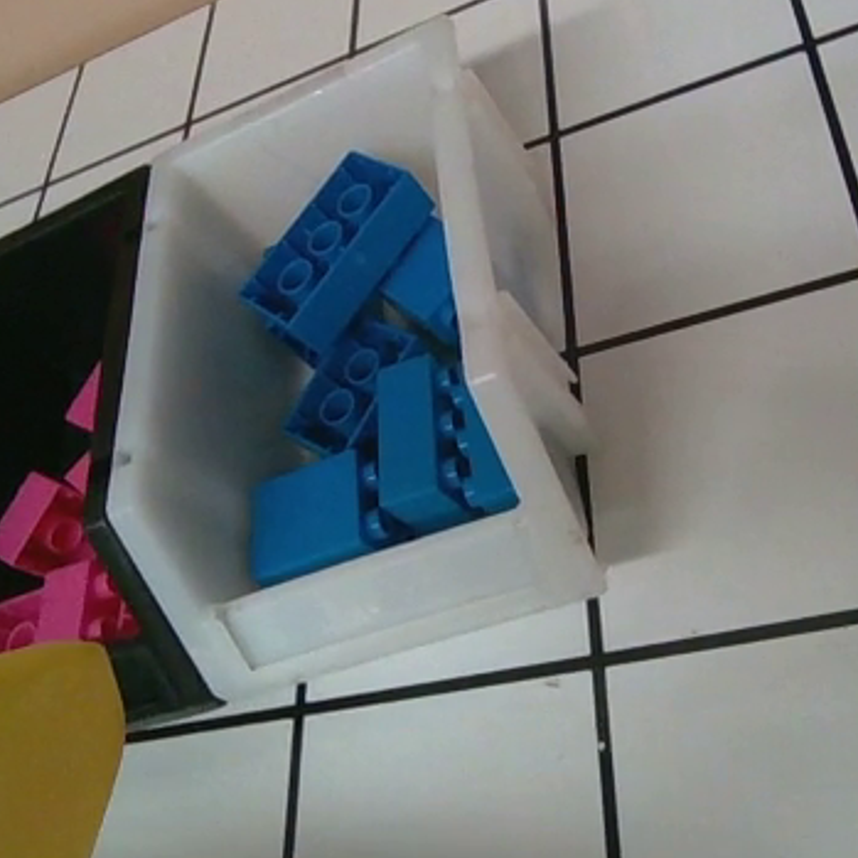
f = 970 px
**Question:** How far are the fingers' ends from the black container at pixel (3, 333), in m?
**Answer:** 0.358 m

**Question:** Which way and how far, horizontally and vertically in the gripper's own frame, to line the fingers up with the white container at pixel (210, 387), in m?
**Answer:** left by 0.105 m, down by 0.080 m

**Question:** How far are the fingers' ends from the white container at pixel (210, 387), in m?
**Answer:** 0.238 m

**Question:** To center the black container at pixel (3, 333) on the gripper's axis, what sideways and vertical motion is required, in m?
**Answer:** left by 0.213 m, down by 0.098 m

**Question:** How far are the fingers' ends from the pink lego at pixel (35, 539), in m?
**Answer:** 0.311 m

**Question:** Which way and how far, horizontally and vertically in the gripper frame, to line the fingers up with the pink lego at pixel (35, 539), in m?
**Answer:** left by 0.181 m, down by 0.148 m

